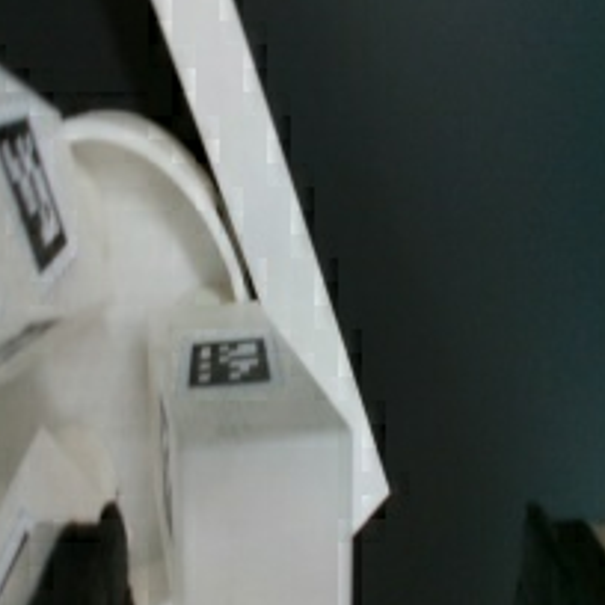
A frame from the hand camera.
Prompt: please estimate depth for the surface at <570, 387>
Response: Relative to the camera, the surface at <570, 387> sits at a depth of 8.4 in.

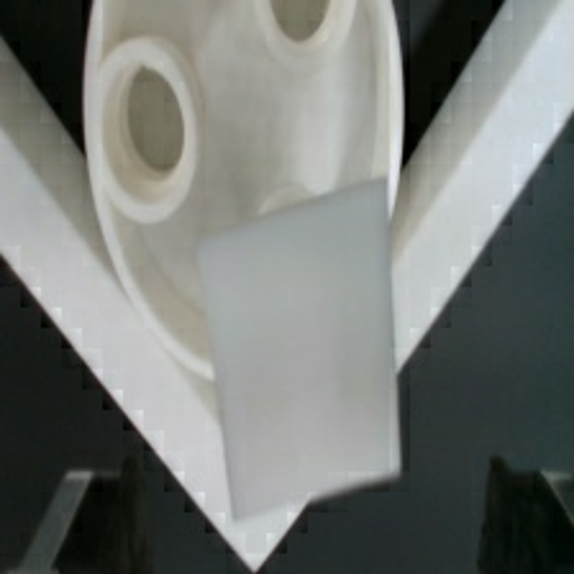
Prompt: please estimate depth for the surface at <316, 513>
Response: Relative to the camera, the surface at <316, 513> sits at a depth of 7.8 in.

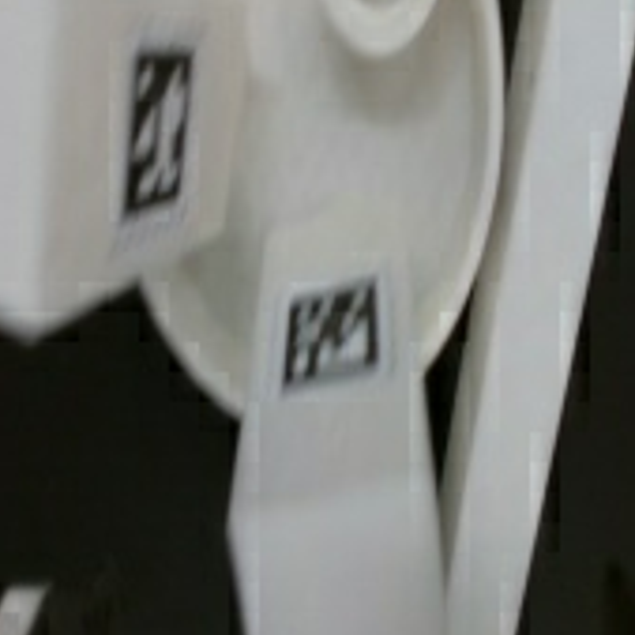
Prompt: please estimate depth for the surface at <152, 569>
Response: Relative to the camera, the surface at <152, 569> sits at a depth of 8.3 in.

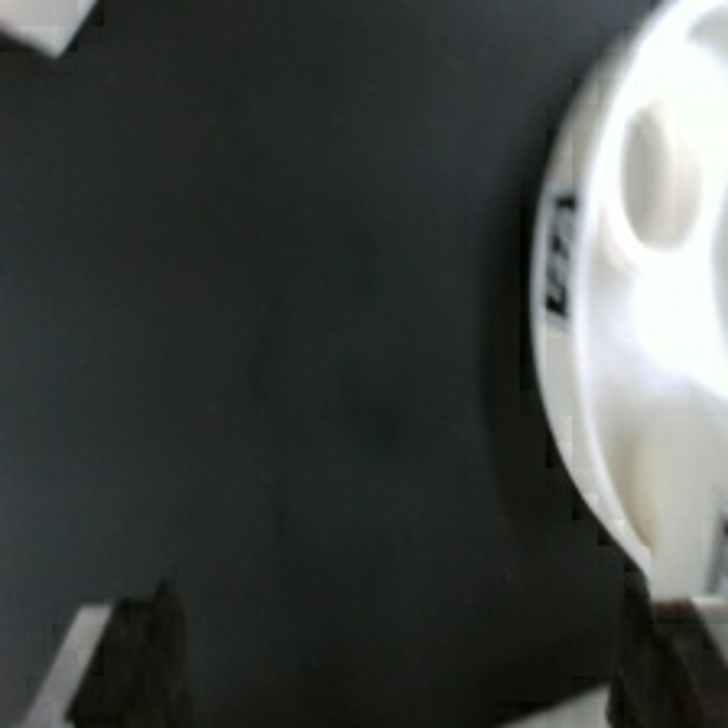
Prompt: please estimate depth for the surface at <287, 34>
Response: Relative to the camera, the surface at <287, 34> sits at a depth of 6.5 in.

